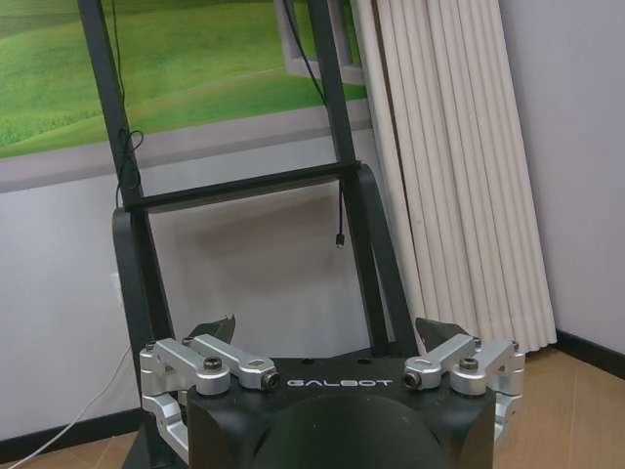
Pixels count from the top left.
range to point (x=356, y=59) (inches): 31.9
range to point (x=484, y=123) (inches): 29.9
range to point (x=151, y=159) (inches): 30.6
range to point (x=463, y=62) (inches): 29.5
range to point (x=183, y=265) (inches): 31.4
